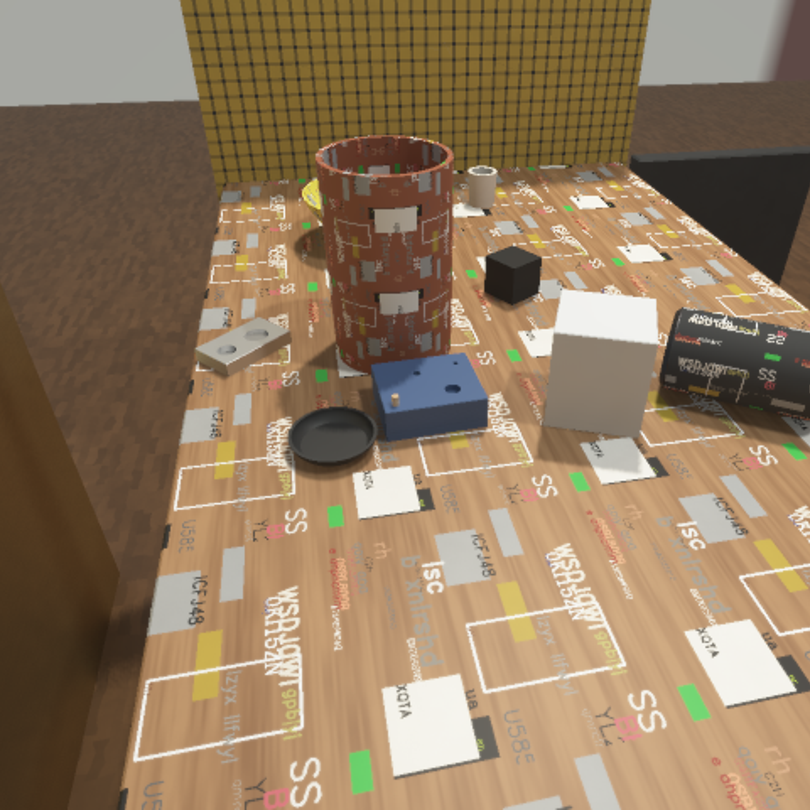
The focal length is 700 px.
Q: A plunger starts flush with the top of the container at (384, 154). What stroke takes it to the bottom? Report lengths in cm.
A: 16
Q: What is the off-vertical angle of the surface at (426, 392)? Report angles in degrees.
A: 90
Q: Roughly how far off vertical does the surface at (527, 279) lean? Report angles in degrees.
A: 0
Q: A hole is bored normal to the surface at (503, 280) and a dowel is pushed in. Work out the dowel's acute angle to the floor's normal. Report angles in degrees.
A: 90
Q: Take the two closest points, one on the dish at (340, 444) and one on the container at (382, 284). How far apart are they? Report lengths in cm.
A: 6
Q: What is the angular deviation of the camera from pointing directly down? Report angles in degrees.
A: 54
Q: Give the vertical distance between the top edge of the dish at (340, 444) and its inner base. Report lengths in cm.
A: 1
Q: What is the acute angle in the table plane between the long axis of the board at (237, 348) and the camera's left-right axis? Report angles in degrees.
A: 50
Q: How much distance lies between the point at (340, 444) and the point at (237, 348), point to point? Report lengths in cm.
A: 15
